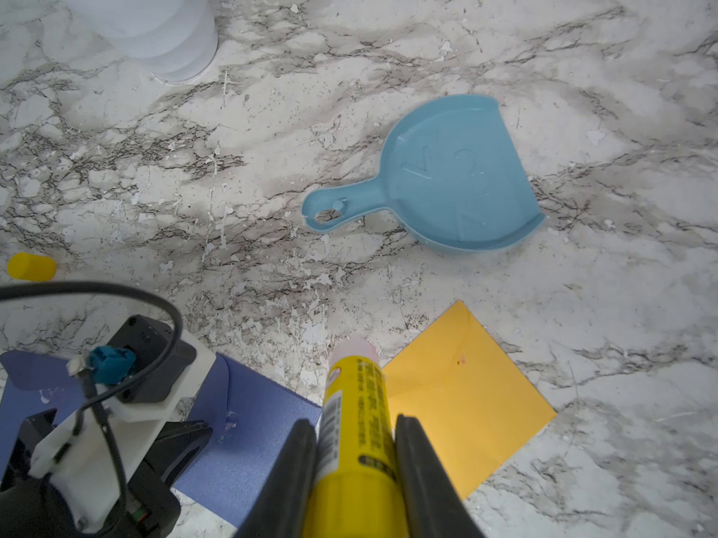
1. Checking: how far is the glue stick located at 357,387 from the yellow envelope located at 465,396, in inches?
8 in
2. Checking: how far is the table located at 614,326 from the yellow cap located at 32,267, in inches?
21 in
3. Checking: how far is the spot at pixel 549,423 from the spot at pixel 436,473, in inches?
9 in
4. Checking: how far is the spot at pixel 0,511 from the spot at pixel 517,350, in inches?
12 in
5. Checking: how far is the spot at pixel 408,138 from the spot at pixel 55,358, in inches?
16 in
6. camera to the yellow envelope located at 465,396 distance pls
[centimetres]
25 cm
